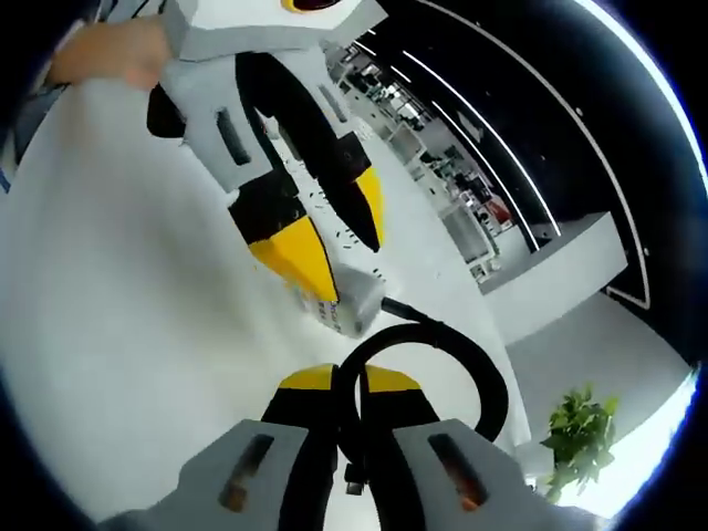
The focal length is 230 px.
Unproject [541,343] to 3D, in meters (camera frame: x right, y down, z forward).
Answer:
(2.590, 1.084, 2.288)

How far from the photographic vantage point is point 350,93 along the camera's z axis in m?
2.486

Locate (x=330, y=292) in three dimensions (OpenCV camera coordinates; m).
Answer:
(-0.011, 0.014, 0.118)

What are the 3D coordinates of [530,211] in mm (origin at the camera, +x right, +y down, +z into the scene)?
(3848, -1141, 3892)

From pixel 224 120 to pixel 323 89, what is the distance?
5.9 centimetres

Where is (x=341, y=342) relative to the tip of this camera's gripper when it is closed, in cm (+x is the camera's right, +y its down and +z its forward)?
(-2.1, 1.0, 6.0)

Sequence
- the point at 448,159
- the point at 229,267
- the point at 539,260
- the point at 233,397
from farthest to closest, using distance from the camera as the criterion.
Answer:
the point at 448,159 > the point at 539,260 > the point at 229,267 > the point at 233,397

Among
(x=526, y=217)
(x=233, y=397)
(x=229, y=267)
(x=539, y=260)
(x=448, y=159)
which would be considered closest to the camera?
(x=233, y=397)

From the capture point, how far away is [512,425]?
1.684 feet

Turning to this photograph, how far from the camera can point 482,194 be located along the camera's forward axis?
446.9cm

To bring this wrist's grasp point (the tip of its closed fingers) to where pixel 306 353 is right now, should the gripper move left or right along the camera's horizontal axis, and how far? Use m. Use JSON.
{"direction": "left", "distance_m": 0.044}

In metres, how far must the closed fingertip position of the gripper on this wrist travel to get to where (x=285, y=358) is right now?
0.058

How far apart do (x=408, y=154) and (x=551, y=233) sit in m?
3.991

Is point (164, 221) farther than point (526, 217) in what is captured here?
No

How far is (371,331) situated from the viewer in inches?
8.75

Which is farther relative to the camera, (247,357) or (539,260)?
(539,260)

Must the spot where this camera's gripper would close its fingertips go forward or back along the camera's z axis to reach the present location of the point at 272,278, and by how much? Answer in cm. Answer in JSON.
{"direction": "forward", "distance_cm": 4.0}

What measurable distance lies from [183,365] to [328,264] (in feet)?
0.313

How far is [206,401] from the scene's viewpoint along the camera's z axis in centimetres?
8.9

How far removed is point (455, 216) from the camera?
147.4 cm

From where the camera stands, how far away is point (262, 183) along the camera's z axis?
84 mm

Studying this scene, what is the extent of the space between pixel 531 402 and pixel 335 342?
2.812 m

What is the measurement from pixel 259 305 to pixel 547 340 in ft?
11.765

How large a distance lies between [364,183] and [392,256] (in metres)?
0.241

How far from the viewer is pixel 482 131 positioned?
3.840m

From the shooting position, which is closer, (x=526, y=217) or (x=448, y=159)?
(x=526, y=217)

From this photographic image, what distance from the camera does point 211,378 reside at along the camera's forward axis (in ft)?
0.322
